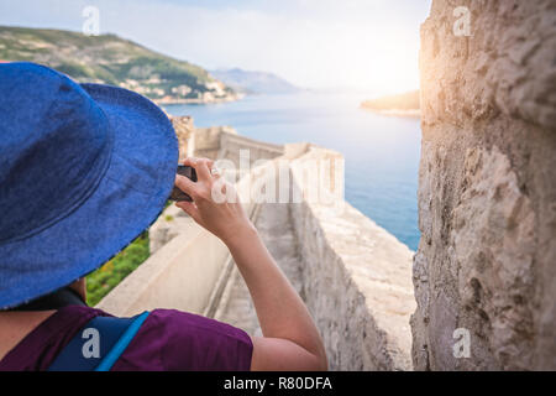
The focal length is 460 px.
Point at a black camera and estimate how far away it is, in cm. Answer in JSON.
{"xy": [188, 175], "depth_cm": 68.8}
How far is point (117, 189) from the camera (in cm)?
62.2
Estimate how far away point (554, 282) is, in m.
0.574
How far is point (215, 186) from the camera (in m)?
0.677
